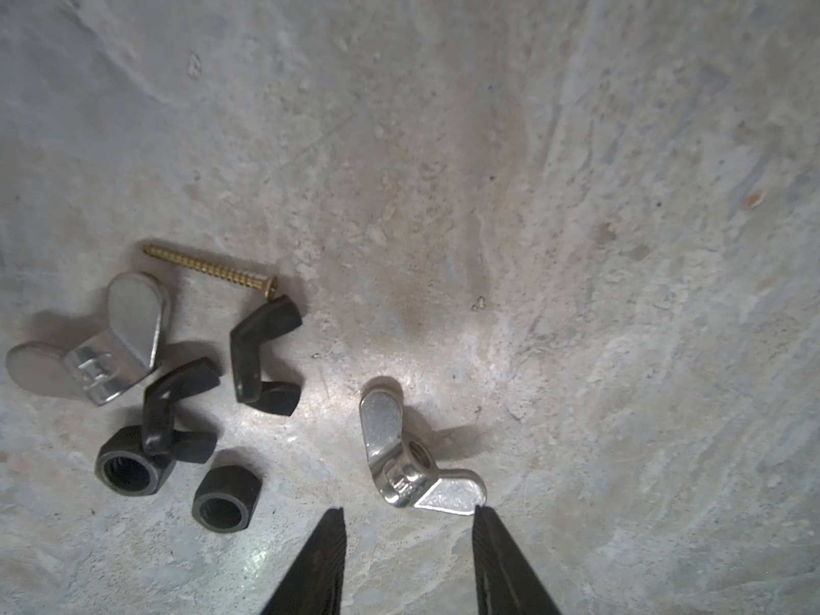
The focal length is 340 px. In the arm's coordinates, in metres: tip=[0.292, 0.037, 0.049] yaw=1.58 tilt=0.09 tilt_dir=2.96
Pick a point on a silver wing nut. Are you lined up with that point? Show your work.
Silver wing nut: pixel (413, 457)
Going straight down, the gripper lands at: (403, 462)
Offset right in the picture ≈ 0.003 m
Offset up in the picture ≈ 0.001 m
Picture right, in the arm's axes = (cos(yaw), sin(yaw)) = (cos(1.58), sin(1.58)) = (-0.009, 1.000)
Picture up, in the arm's axes = (-sin(yaw), cos(yaw)) = (-1.000, -0.009)
Move = offset right × picture right + offset up × picture up = 0.003 × (-0.009, 1.000) + 0.001 × (-1.000, -0.009) = (-0.001, 0.003) m
Target = tip + move = (0.292, 0.037) + (-0.001, 0.003) = (0.291, 0.040) m
Length of the move = √((-0.001)² + 0.003²) = 0.003 m
Lined up (within 0.02 m)? 0.003 < 0.02, so yes
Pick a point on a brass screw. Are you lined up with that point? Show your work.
Brass screw: pixel (210, 272)
Going straight down, the gripper lands at: (403, 462)
Offset right in the picture ≈ -0.055 m
Offset up in the picture ≈ 0.060 m
Picture right, in the arm's axes = (cos(yaw), sin(yaw)) = (cos(1.58), sin(1.58)) = (-0.009, 1.000)
Picture up, in the arm's axes = (-sin(yaw), cos(yaw)) = (-1.000, -0.009)
Move = offset right × picture right + offset up × picture up = -0.055 × (-0.009, 1.000) + 0.060 × (-1.000, -0.009) = (-0.060, -0.056) m
Target = tip + move = (0.292, 0.037) + (-0.060, -0.056) = (0.232, -0.019) m
Length of the move = √((-0.060)² + (-0.056)²) = 0.082 m
Lined up (within 0.02 m)? 0.082 ≥ 0.02, so no
